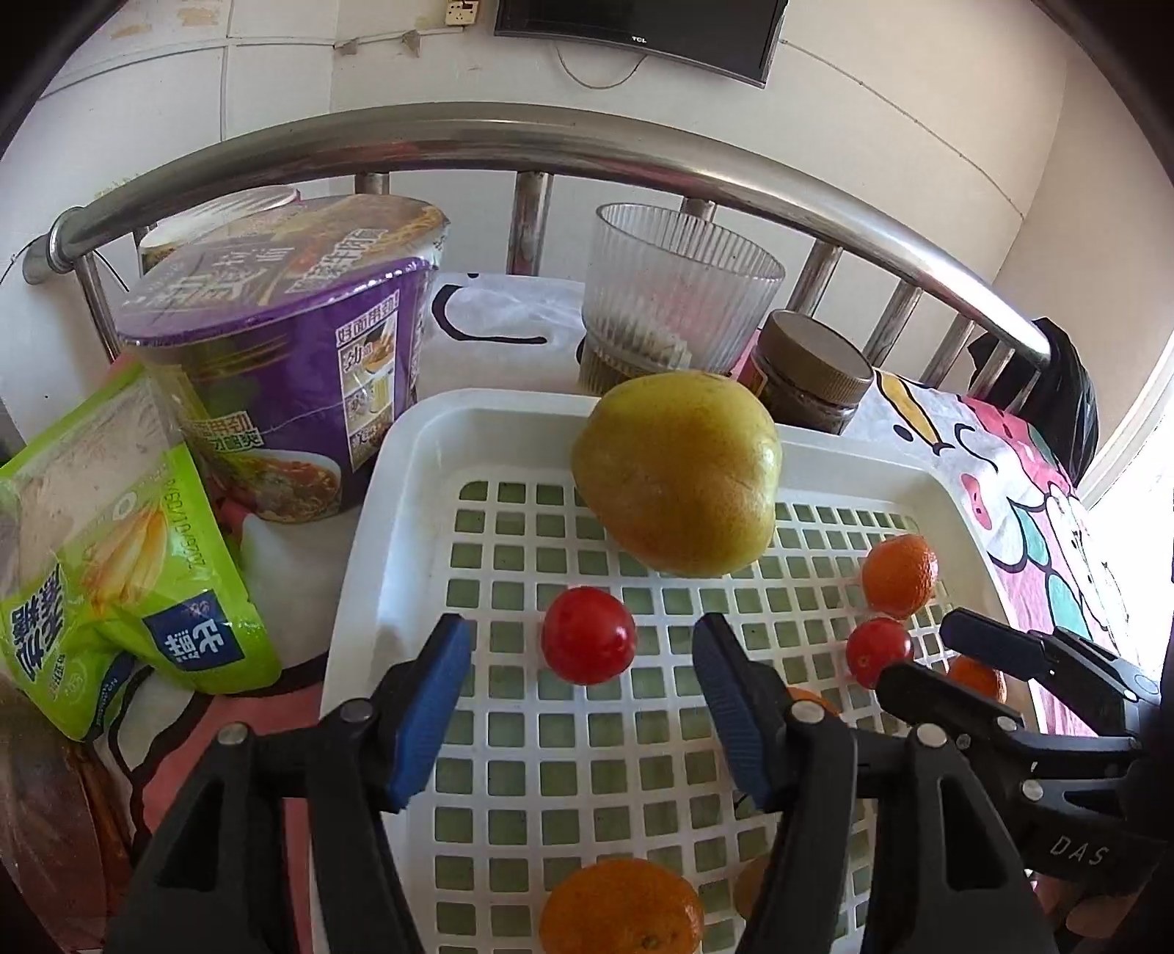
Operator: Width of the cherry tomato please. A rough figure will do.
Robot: 3 centimeters
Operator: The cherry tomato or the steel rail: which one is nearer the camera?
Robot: the cherry tomato
